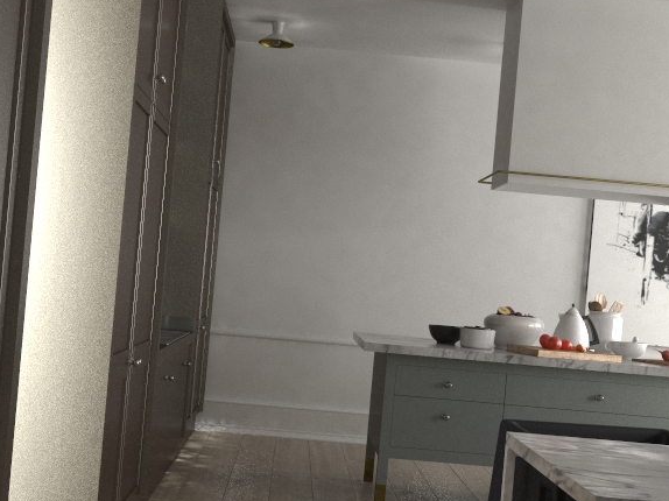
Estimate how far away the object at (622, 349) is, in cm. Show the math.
Edges: (605, 350), (648, 344)
Physical span: about 20.2 cm
Span in pixels = sqrt((648 - 605)^2 + (350 - 344)^2) = 43 px
Focal length: about 1030 px
Depth = focal length * physical span / span in pixels = 1030 * 20.2 / 43 = 483.9 cm
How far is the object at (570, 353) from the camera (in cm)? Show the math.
Edges: (506, 349), (621, 357)
Physical span: about 50.7 cm
Span in pixels = sqrt((621 - 506)^2 + (357 - 349)^2) = 115 px
Depth = focal length * physical span / span in pixels = 1030 * 50.7 / 115 = 454.1 cm
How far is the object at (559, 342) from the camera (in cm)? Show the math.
Edges: (539, 340), (585, 349)
Physical span: about 20.8 cm
Span in pixels = sqrt((585 - 539)^2 + (349 - 340)^2) = 47 px
Depth = focal length * physical span / span in pixels = 1030 * 20.8 / 47 = 455.8 cm
